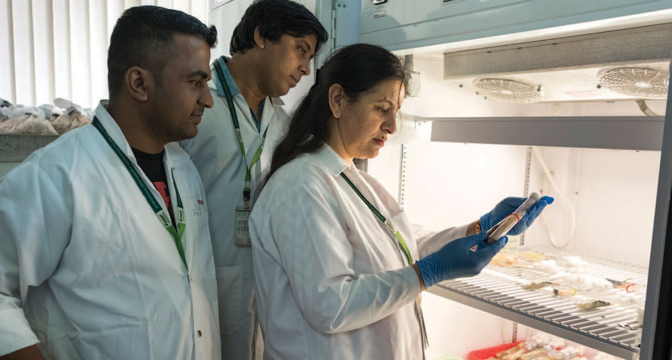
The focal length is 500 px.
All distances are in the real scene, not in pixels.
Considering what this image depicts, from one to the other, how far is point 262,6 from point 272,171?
2.11 ft

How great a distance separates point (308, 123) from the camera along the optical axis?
144cm

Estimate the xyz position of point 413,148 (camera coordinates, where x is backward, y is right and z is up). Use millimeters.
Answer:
(-2004, 311, 127)

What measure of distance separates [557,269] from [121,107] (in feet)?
5.43

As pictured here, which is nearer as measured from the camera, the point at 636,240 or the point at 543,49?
the point at 543,49

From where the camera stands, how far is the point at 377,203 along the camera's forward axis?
142 centimetres

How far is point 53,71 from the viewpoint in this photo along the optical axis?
2.92 metres

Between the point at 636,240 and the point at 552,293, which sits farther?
the point at 636,240

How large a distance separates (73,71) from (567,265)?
286 cm

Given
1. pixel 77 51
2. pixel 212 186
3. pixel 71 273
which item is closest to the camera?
pixel 71 273

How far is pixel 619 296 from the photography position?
1650mm

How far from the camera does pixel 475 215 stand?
229cm

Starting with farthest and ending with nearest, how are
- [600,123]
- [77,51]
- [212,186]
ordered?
[77,51] → [212,186] → [600,123]

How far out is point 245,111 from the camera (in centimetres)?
169

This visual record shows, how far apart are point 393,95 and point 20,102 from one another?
96.4 inches

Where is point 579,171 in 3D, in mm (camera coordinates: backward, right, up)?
(-2355, 1154, 42)

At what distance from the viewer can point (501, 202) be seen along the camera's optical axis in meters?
1.61

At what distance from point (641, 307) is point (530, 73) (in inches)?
30.0

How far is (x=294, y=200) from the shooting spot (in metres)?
1.19

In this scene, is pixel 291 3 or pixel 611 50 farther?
pixel 291 3

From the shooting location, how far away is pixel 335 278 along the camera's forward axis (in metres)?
1.14

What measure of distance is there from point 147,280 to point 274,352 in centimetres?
37

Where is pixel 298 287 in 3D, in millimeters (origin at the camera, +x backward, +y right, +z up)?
(-1150, -86, -248)
